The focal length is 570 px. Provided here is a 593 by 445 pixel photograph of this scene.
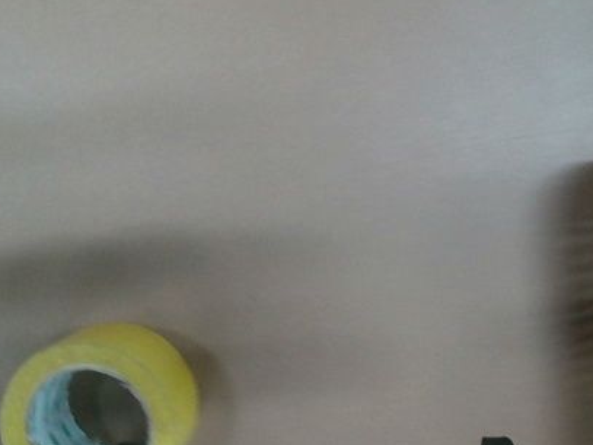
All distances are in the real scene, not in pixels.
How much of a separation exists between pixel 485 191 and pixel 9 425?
309 mm

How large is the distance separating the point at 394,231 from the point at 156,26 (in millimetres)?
195

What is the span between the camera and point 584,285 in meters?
0.345

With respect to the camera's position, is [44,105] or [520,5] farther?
[44,105]

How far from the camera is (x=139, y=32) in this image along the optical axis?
364 mm

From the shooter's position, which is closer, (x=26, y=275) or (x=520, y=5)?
(x=520, y=5)

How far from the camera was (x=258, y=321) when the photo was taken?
0.370 meters

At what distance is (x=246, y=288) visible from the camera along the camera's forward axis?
1.210 ft

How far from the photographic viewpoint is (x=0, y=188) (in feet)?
1.238

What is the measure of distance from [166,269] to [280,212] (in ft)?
0.270

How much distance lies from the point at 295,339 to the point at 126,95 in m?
0.187

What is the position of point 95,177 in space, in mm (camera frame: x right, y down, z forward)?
(-127, -28, 373)

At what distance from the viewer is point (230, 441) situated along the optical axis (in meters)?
0.376

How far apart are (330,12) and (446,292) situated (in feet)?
0.625

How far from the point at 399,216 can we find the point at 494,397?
13.5cm

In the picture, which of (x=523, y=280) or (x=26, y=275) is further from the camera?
(x=26, y=275)

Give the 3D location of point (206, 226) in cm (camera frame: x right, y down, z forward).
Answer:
(-5.7, 0.3, 36.9)

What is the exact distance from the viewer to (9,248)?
1.247ft

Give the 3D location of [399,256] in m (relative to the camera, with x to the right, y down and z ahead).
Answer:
(0.067, 0.022, 0.358)

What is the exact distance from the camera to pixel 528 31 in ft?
1.118

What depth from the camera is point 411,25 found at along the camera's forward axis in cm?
34.8
